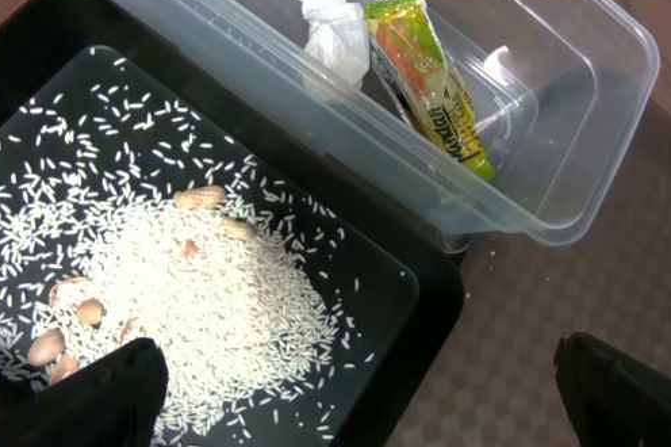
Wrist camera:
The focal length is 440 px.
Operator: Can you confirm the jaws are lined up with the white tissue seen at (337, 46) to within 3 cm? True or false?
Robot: false
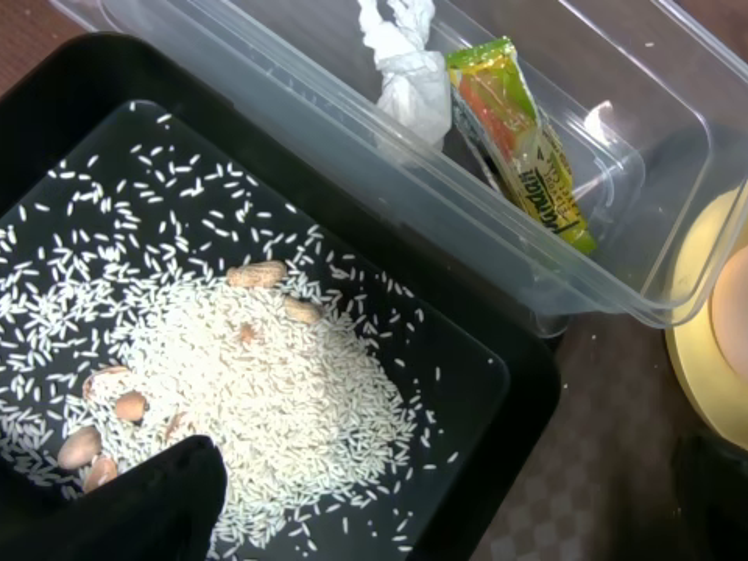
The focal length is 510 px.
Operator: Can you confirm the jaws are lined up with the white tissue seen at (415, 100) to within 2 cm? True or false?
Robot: false
